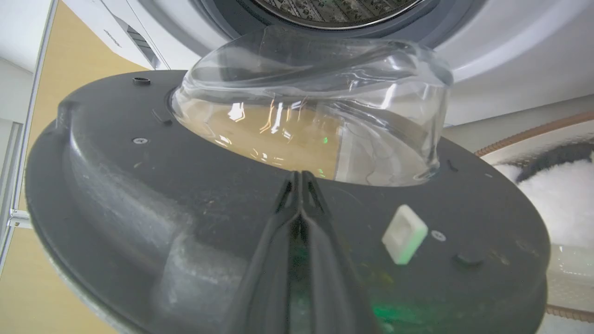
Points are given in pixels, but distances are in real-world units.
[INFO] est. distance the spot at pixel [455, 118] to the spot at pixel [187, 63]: 59.2 centimetres
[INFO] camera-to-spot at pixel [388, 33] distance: 35.9 centimetres
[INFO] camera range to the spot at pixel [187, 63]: 41.7 centimetres
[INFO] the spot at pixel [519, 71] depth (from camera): 31.2 centimetres
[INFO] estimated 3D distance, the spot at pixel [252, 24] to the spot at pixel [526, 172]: 49.0 centimetres
